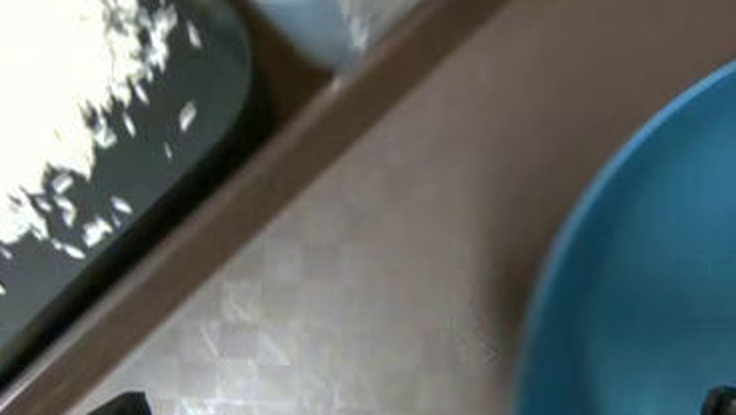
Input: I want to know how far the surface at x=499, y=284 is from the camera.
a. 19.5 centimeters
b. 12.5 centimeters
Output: a
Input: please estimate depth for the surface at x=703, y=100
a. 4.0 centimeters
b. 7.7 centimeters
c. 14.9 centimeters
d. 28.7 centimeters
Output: c
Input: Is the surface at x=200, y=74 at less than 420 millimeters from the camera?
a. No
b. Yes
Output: b
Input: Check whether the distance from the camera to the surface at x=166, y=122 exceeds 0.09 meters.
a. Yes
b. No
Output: a
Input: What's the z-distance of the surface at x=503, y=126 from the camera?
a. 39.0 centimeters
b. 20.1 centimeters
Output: b
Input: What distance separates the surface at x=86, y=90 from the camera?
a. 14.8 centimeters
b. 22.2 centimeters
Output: b
